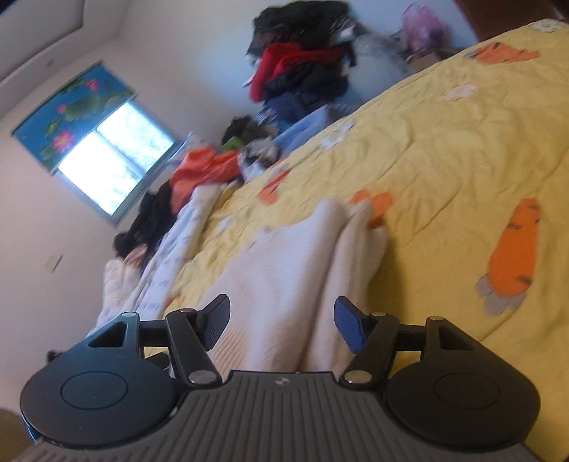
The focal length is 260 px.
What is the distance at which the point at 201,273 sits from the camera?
0.58 meters

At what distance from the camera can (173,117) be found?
95.94 inches

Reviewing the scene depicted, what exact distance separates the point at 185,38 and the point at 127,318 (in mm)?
2890

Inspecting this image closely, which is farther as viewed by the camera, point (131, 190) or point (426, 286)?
point (131, 190)

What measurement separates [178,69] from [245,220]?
267.8 centimetres

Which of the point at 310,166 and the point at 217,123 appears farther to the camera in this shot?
the point at 217,123

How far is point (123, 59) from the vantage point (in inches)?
82.33

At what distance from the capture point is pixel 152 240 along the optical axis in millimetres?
1083

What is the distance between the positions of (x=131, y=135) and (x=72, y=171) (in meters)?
0.69

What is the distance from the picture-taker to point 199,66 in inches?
87.54

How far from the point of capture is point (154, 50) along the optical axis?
7.022 feet

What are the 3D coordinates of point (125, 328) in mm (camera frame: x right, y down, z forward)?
(-51, 30, 73)

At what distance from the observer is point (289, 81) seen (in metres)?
1.37

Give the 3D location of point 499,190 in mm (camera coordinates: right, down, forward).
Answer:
(196, -42, 173)

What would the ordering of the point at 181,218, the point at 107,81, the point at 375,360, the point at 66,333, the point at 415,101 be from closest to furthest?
the point at 375,360, the point at 415,101, the point at 181,218, the point at 66,333, the point at 107,81

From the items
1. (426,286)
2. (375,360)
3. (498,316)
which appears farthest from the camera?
(426,286)

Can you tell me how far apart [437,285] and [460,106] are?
0.890 ft

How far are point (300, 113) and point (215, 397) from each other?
1594 millimetres

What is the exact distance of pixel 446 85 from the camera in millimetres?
329

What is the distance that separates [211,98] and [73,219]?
6.113 ft

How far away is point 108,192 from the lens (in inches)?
77.64

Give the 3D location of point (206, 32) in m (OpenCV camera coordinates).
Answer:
(-0.684, -1.927, 1.871)

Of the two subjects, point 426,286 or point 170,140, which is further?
point 170,140
